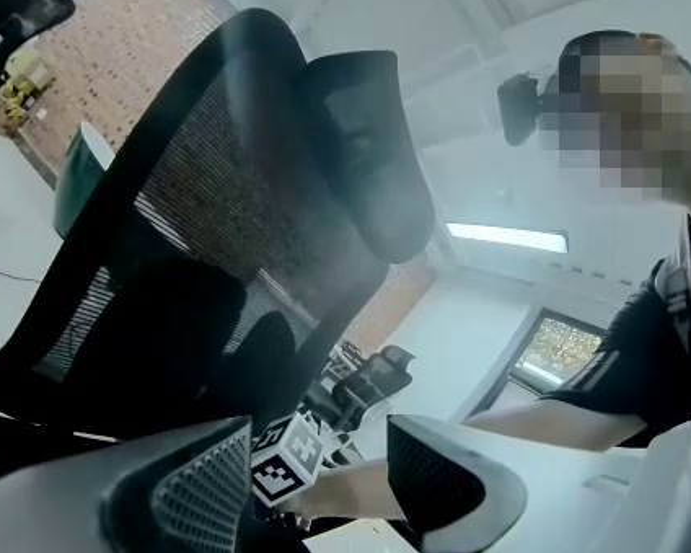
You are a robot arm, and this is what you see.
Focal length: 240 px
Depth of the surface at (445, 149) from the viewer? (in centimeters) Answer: Around 220.8 cm.
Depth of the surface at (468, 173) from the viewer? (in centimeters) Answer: Around 225.4 cm.
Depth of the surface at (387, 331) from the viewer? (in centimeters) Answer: Around 332.7 cm.
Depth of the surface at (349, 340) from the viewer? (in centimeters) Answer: Around 307.0 cm.
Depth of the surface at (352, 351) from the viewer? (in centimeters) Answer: Around 291.0 cm.
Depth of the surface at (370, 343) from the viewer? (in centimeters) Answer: Around 323.8 cm.
